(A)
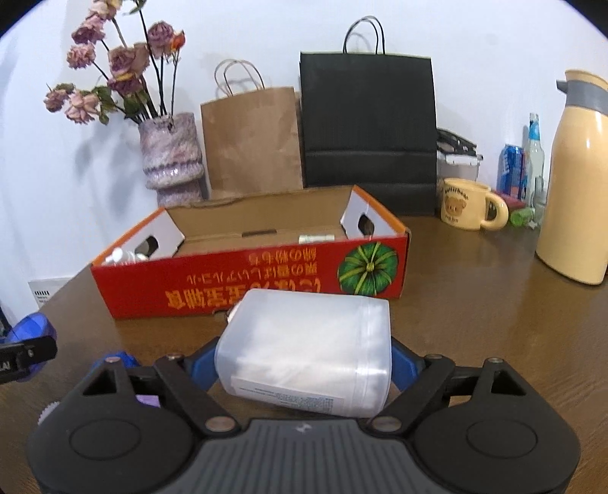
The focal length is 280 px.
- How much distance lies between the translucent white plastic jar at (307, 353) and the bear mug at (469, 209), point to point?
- approx. 451 millimetres
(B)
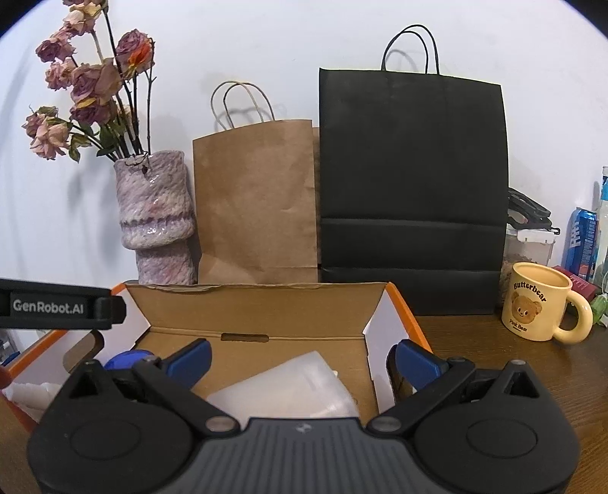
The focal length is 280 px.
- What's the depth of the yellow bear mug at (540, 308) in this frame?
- approx. 250 millimetres
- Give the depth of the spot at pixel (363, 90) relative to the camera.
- approx. 287 millimetres
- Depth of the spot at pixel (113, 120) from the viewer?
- approx. 290 millimetres
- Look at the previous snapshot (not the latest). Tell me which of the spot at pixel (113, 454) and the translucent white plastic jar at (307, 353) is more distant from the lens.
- the translucent white plastic jar at (307, 353)
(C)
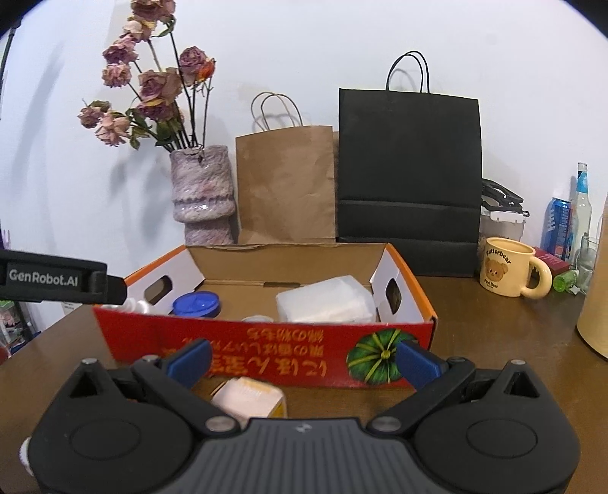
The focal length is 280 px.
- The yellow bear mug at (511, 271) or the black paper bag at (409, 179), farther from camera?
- the black paper bag
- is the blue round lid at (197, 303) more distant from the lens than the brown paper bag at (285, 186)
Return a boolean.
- false
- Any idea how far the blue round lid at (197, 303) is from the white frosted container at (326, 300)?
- approx. 188 millimetres
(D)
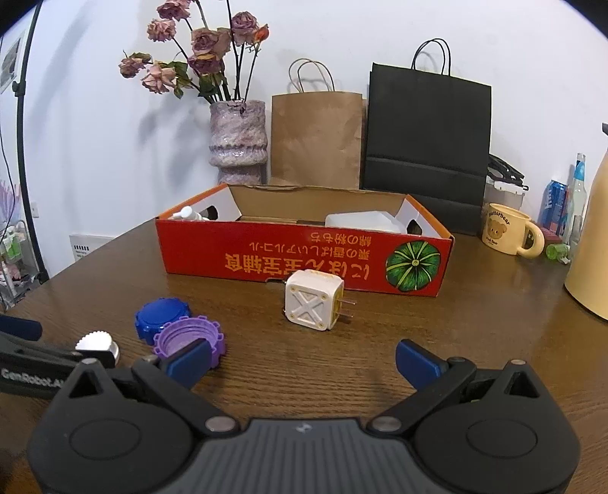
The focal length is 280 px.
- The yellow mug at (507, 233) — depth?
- approx. 417 millimetres
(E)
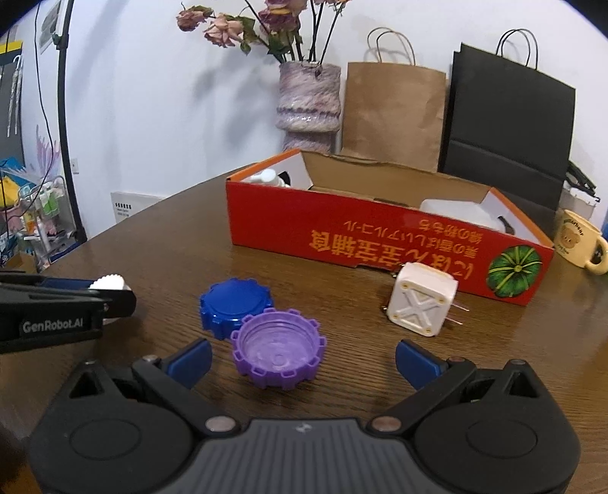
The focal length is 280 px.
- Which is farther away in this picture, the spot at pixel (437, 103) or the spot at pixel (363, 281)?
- the spot at pixel (437, 103)
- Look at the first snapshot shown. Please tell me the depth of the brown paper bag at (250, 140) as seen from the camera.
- approx. 506 millimetres
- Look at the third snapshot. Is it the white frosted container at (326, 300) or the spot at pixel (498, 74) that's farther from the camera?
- the spot at pixel (498, 74)
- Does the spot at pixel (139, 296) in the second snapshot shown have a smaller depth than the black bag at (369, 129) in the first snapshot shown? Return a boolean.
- true
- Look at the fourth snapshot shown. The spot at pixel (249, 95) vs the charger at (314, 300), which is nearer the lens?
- the charger at (314, 300)
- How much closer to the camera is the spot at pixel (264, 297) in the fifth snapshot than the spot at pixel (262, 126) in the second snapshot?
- 170 millimetres
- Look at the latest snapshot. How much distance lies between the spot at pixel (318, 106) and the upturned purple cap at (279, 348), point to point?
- approx. 471 millimetres
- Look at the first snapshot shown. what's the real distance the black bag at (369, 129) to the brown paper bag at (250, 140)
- approx. 229 millimetres
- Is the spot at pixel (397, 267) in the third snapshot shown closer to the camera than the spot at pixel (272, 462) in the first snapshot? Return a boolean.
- false
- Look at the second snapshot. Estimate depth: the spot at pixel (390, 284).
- approx. 277 millimetres
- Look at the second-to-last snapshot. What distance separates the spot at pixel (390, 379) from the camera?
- approx. 189 millimetres
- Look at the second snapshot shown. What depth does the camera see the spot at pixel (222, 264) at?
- approx. 439 millimetres
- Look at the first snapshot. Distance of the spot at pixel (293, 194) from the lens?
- approx. 437 millimetres
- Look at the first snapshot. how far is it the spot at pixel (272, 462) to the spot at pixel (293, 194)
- approx. 426 millimetres
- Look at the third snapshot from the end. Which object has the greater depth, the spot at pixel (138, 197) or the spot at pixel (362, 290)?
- the spot at pixel (138, 197)
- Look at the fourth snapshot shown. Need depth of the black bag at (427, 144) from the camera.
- approx. 463 millimetres
